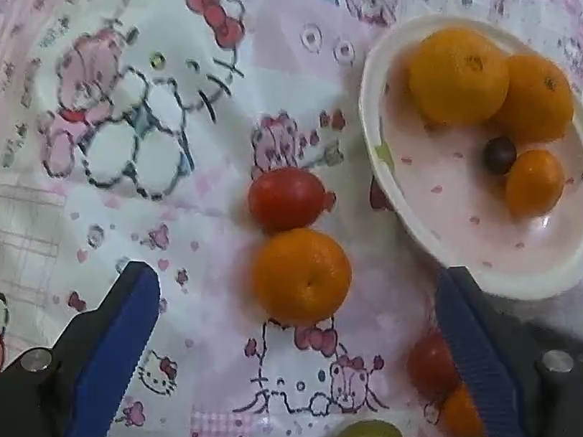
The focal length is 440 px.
[request] In a list sorted by increasing x-coordinate, would an object exactly at the image centre come before or after the Hello Kitty cloth at pixel (150, 97)?
A) after
B) before
[reply] A
[request] Is a rightward move in the image the correct choice for getting from the red tomato at pixel (288, 198) to the small orange at pixel (462, 413)?
A) yes
B) no
[reply] A
